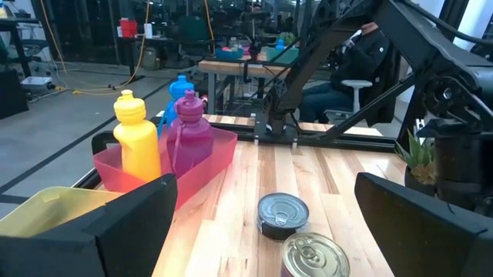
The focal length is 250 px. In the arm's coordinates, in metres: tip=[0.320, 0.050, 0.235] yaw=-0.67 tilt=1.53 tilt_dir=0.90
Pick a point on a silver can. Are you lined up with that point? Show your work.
Silver can: pixel (313, 257)
Where the gripper would land if lowered straight down: below the image
Error right in the image ~ 0.083 m
Error up in the image ~ 0.147 m
Image right, in the arm's axes = (cos(yaw), sin(yaw)) = (cos(-0.67), sin(-0.67)) = (0.784, -0.621)
Image up, in the arm's axes = (-sin(yaw), cos(yaw)) = (0.621, 0.784)
Move = error right * image right + error up * image up = 0.083 * (0.784, -0.621) + 0.147 * (0.621, 0.784) = (0.156, 0.064) m
Target = tip + move = (0.320, 0.050) + (0.156, 0.064) = (0.476, 0.114) m
Length of the move = sqrt(0.156**2 + 0.064**2) = 0.169 m
Lined up (within 0.02 m)? 0.169 >= 0.02, so no
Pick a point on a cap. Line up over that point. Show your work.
Cap: pixel (129, 106)
Where the gripper would land if lowered straight down: below the image
Error right in the image ~ -0.200 m
Error up in the image ~ 0.292 m
Image right, in the arm's axes = (cos(yaw), sin(yaw)) = (cos(-0.67), sin(-0.67)) = (0.784, -0.621)
Image up, in the arm's axes = (-sin(yaw), cos(yaw)) = (0.621, 0.784)
Move = error right * image right + error up * image up = -0.200 * (0.784, -0.621) + 0.292 * (0.621, 0.784) = (0.025, 0.353) m
Target = tip + move = (0.320, 0.050) + (0.025, 0.353) = (0.345, 0.403) m
Length of the move = sqrt(0.025**2 + 0.353**2) = 0.354 m
Lined up before moving (within 0.02 m)? 0.354 >= 0.02, so no
